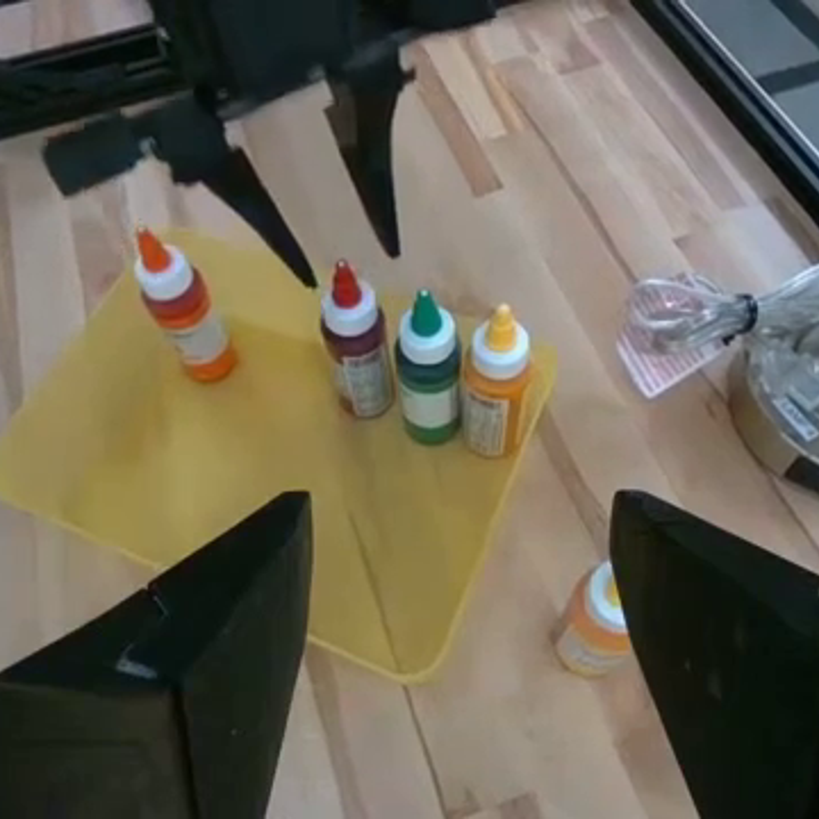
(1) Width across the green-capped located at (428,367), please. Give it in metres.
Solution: Roughly 0.031 metres.
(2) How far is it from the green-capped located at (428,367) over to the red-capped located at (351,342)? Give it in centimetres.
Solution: Close to 4.3 centimetres.
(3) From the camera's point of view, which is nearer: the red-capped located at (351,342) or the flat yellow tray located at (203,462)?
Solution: The red-capped, it seems.
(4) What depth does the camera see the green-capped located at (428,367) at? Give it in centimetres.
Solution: Somewhere near 36.7 centimetres.
